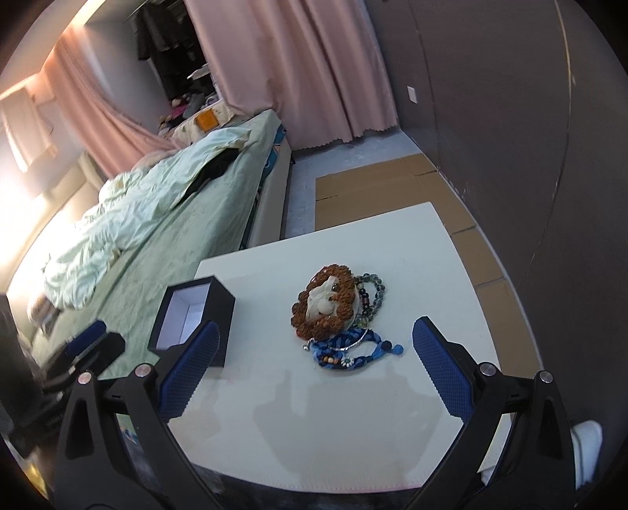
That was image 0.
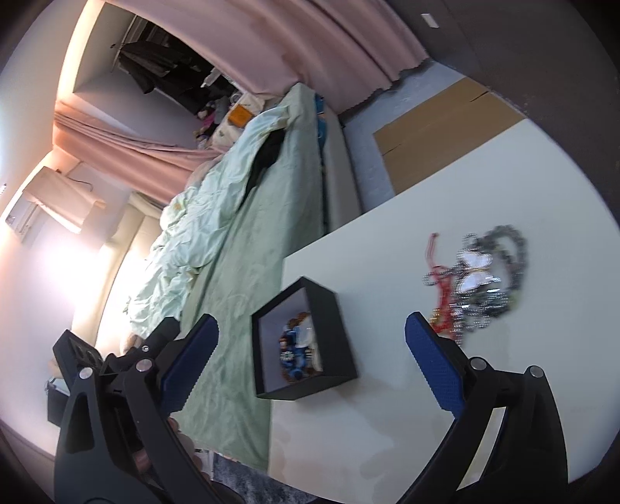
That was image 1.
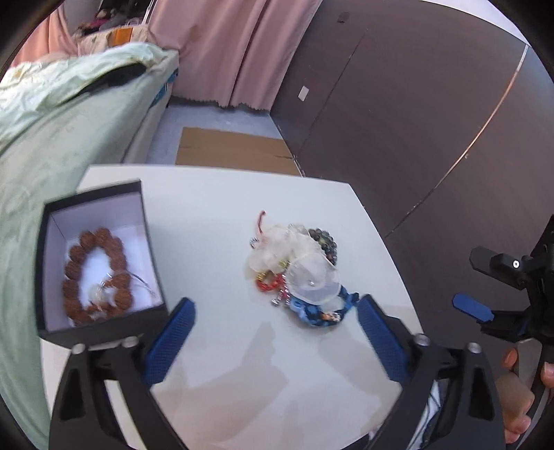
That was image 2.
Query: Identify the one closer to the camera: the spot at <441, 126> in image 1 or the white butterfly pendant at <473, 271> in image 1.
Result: the white butterfly pendant at <473, 271> in image 1
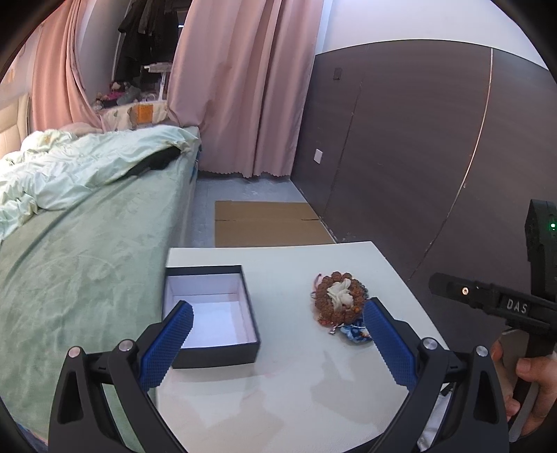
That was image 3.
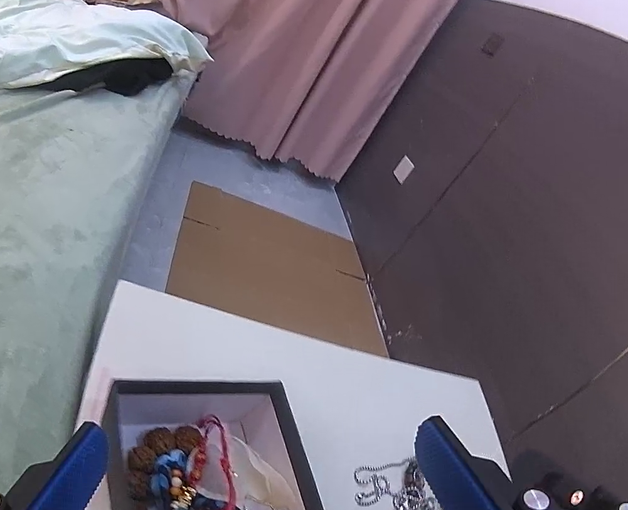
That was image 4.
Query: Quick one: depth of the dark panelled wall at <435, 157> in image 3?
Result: roughly 58.2 centimeters
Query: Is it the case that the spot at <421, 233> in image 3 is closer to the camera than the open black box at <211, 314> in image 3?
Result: no
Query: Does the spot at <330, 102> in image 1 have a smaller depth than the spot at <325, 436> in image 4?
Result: no
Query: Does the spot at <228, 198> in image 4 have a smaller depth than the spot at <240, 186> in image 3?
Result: yes
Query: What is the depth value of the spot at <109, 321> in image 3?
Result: roughly 21.8 centimeters
